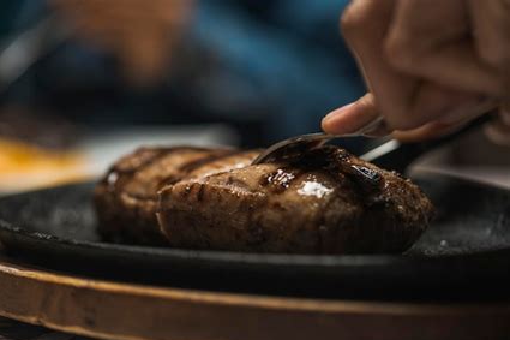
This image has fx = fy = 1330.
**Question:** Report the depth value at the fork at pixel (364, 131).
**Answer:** It's roughly 509 mm from the lens.

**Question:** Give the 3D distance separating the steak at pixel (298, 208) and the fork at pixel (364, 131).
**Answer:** It comes to 41 mm.

